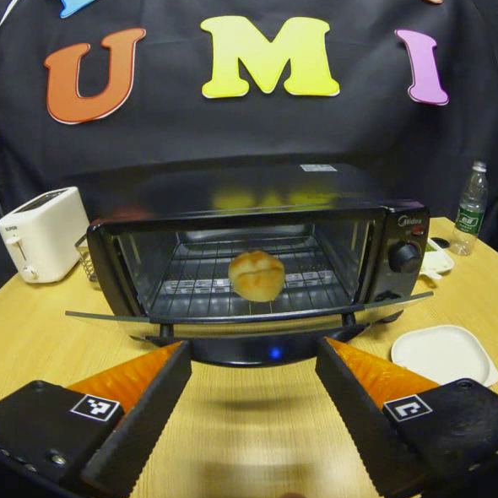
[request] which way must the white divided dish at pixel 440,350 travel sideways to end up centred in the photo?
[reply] left
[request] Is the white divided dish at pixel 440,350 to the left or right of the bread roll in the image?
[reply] right
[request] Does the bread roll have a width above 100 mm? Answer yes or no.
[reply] no
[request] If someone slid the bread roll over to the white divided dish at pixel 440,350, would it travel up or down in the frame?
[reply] down
